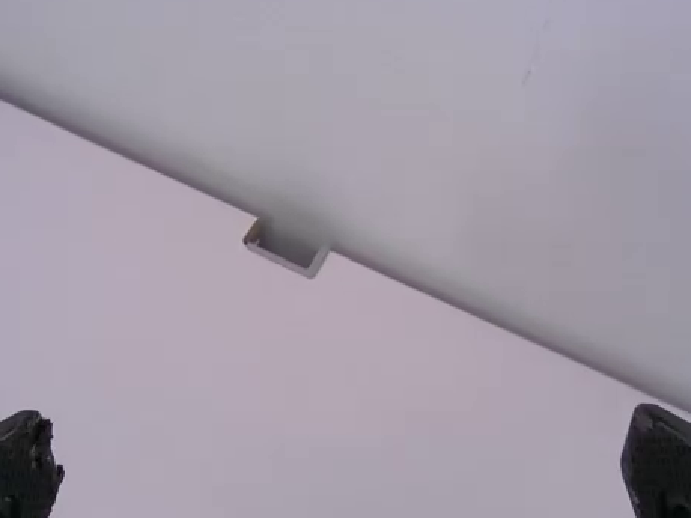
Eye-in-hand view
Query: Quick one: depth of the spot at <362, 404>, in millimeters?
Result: 412mm
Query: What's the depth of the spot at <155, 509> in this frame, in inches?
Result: 14.0in
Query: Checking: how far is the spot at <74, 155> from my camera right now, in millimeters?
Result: 497mm
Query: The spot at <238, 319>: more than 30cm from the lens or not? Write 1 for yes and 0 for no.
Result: 1
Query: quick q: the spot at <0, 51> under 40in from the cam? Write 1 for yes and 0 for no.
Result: 1
